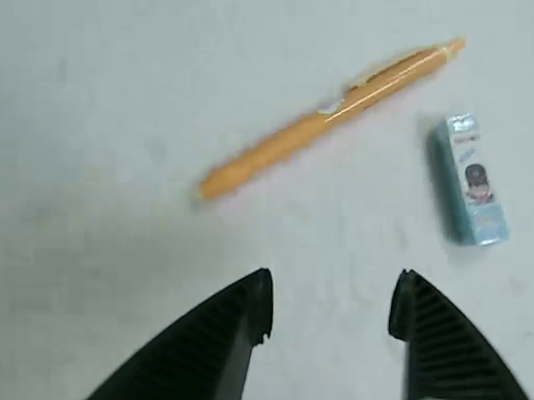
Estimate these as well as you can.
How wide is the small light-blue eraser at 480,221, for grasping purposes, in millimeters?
It measures about 19 millimeters.
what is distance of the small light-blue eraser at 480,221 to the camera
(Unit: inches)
Roughly 8.5 inches from the viewpoint.
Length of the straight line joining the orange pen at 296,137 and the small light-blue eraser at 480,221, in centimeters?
It's about 9.4 centimeters.
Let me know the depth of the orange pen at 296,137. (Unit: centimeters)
Approximately 22.4 centimeters.
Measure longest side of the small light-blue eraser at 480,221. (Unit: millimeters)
Somewhere around 61 millimeters.
